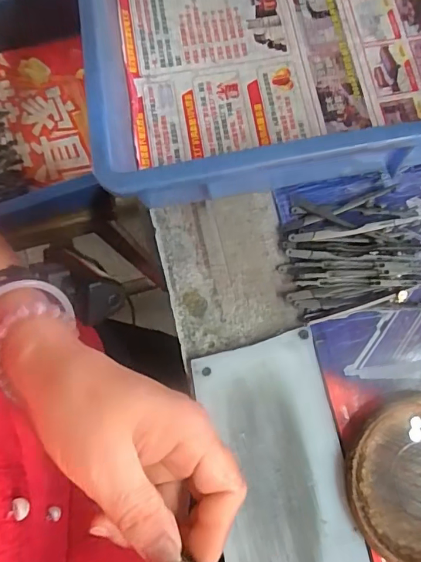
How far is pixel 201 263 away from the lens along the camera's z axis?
14.53 inches

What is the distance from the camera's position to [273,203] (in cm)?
37.4

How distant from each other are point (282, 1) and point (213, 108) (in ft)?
0.424

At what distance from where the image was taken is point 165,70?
16.03 inches

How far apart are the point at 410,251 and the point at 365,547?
20.7cm

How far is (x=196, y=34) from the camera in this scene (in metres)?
0.413

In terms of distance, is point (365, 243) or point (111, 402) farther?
point (365, 243)

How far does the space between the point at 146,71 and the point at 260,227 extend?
6.92 inches

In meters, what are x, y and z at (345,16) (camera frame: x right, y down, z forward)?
(0.131, -0.250, 0.408)

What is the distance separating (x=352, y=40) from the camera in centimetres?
40.1

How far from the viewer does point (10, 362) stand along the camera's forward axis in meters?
0.245

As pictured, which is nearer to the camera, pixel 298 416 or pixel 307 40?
pixel 298 416

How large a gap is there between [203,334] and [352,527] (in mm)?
168

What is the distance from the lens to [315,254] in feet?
1.134

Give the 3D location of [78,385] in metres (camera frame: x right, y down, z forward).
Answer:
(-0.058, 0.047, 0.225)

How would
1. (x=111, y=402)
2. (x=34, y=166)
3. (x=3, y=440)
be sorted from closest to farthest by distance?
(x=111, y=402) < (x=3, y=440) < (x=34, y=166)

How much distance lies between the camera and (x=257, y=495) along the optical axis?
319 mm

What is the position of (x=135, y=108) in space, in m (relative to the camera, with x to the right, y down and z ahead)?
(-0.059, -0.147, 0.394)

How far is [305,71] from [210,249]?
0.182 metres

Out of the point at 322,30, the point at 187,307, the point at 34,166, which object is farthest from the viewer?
the point at 34,166

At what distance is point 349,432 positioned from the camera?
316 mm

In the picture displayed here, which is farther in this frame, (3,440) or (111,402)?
(3,440)

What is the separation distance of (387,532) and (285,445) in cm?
8.6
